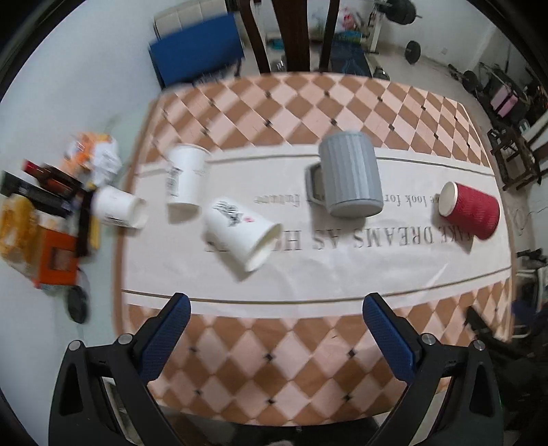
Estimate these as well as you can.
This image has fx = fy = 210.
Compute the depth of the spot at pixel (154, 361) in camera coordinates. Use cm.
~7.1 centimeters
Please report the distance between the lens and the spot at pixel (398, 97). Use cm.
~34.2 centimeters
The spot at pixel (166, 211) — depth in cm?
~32.6 centimeters
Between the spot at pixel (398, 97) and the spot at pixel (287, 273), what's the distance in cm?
~45.1 centimeters
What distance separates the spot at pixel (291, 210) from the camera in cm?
~30.7 centimeters
